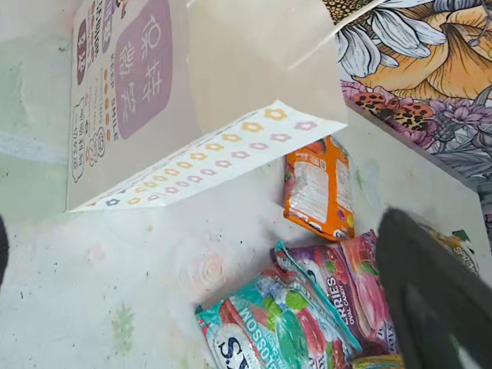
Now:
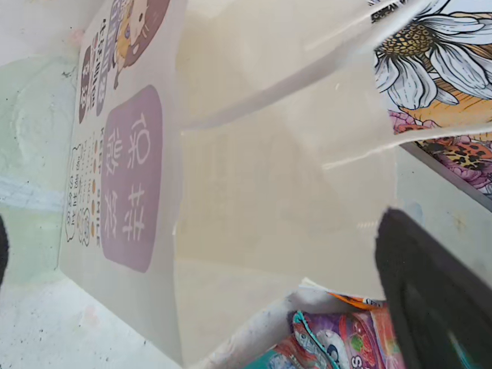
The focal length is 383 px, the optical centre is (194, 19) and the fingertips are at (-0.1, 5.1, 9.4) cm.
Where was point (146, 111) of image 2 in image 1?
[155, 12]
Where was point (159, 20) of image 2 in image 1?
out of view
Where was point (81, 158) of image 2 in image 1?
[85, 107]
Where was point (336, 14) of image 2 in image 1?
out of view
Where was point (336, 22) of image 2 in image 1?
out of view
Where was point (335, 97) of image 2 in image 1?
[291, 18]
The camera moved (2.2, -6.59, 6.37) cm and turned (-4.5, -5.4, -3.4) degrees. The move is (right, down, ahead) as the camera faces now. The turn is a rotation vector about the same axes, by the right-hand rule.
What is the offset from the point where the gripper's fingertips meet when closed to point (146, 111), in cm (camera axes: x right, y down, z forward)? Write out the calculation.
In image 1: (155, 12)
Lens distortion: small
With the camera's turn undone = (155, 12) rotated by (4.5, 5.4, 3.4) degrees = (193, -19)
Shift in y = -19 − 111 = -130 px
Pixels from centre = -19 − 19 = -38 px
Depth = (focal length × move down − pixels from centre × move ahead) / shift = (383 × (-6.59) − (-38) × 6.37) / (-130) = (-2523.97 − (-242.06)) / (-130) = -2281.91 / (-130) = 17.6 cm
Right of the camera ≈ -2.2 cm
Down from the camera ≈ 3.9 cm
Offset = (right, down, depth) − fingertips = (-2.2, 3.9, 17.6) − (-0.1, 5.1, 9.4) = (-2.1, -1.2, 8.2) cm
Between the fingers? no
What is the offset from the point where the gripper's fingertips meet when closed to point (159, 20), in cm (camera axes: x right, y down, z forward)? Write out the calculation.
In image 1: out of view, so can't triangulate
Depth ≈ 19.7 cm
Right of the camera = (x − centre x) × depth / focal length = (159 − 194) × 19.7 / 383 = -1.8 cm
Down from the camera = (y − centre y) × depth / focal length = (20 − 19) × 19.7 / 383 = 0.1 cm
Offset = (right, down, depth) − fingertips = (-1.8, 0.1, 19.7) − (-0.1, 5.1, 9.4) = (-1.7, -5.0, 10.3) cm
Between the fingers? no
